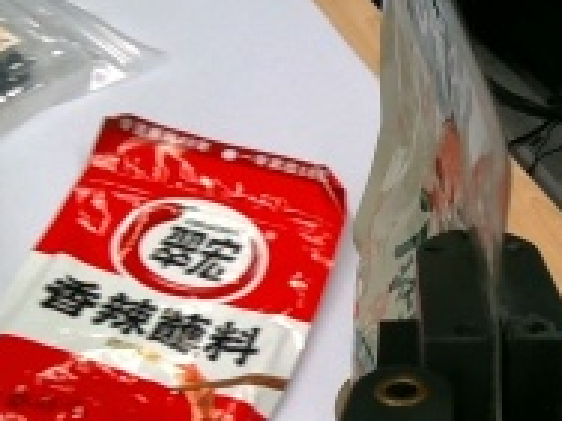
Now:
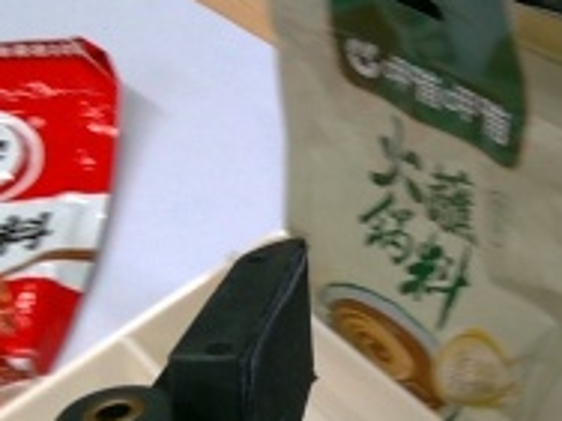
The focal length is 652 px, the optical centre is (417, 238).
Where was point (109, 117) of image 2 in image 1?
[329, 248]
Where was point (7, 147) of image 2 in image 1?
[240, 251]
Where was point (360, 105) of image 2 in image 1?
out of view
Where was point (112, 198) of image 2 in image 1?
[311, 330]
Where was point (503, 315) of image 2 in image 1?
out of view
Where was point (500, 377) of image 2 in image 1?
out of view
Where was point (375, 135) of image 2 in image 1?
out of view
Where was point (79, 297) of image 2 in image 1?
out of view
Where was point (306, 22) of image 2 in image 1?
out of view
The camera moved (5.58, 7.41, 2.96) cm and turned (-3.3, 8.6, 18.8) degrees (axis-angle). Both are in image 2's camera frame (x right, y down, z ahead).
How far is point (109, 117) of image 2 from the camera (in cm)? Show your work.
In image 1: (329, 248)
Lens distortion: small
With the camera's turn undone = (329, 248) rotated by (3.3, -8.6, -18.8) degrees = (230, 256)
Disparity in y = 256 − 117 = 139 px
Pixels from centre = 256 − 238 = 18 px
Depth = (focal length × move down − pixels from centre × move ahead) ÷ disparity = (652 × 7.41 − 18 × 2.96) ÷ 139 = (4831.32 − 53.28) ÷ 139 = 4778.04 ÷ 139 = 34.4 cm
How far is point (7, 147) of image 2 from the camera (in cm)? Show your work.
In image 1: (240, 251)
Lens distortion: small
With the camera's turn undone = (240, 251) rotated by (3.3, -8.6, -18.8) degrees = (140, 289)
Disparity in y = 289 − 147 = 142 px
Pixels from centre = 289 − 238 = 51 px
Depth = (focal length × move down − pixels from centre × move ahead) ÷ disparity = (652 × 7.41 − 51 × 2.96) ÷ 142 = (4831.32 − 150.96) ÷ 142 = 4680.36 ÷ 142 = 33.0 cm
